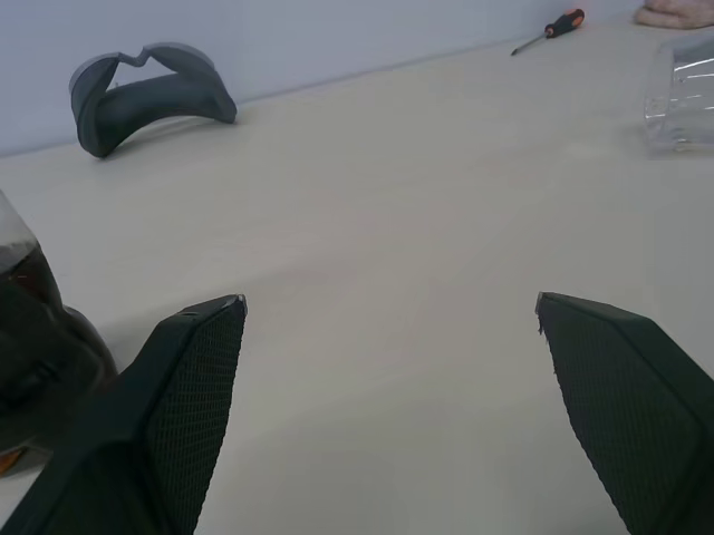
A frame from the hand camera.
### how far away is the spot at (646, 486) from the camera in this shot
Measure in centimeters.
It's 6.5 cm away.

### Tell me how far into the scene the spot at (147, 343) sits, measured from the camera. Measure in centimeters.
The depth is 7.1 cm.

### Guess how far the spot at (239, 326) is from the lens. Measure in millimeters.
I'd estimate 98 mm.

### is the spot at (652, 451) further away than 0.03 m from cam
Yes.

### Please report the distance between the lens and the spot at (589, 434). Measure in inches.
About 3.1 in from the camera.

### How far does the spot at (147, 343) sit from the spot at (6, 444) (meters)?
My estimate is 0.120 m.

